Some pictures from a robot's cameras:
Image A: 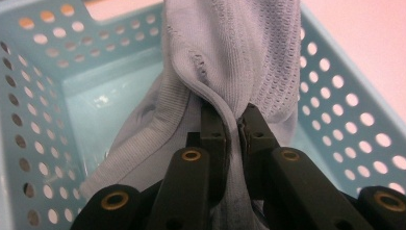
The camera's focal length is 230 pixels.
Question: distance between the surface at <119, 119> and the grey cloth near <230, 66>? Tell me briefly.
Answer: 14 centimeters or so.

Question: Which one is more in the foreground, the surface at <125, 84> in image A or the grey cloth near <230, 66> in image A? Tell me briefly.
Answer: Looks like the grey cloth near <230, 66> in image A.

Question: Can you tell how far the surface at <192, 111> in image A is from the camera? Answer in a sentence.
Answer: The camera is 11 centimeters from the surface at <192, 111> in image A.

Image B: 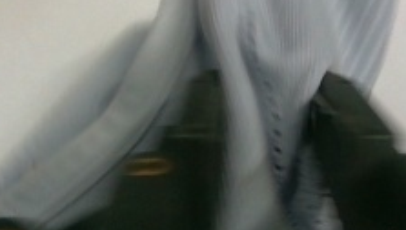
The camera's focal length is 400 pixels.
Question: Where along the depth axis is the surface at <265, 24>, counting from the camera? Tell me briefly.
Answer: Depth: 11 centimeters.

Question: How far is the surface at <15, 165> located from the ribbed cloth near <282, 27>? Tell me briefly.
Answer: Roughly 18 centimeters.

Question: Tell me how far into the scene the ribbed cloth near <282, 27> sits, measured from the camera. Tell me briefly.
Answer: 11 centimeters or so.

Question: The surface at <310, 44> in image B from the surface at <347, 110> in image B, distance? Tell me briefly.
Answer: About 3 centimeters apart.

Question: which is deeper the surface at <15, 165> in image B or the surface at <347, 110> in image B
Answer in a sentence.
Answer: The farther one is the surface at <15, 165> in image B.

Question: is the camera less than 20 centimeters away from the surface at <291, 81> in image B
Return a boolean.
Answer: true

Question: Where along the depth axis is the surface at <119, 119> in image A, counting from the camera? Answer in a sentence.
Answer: The depth is 21 centimeters.

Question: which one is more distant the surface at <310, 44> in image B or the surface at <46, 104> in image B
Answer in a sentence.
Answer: The surface at <46, 104> in image B is more distant.

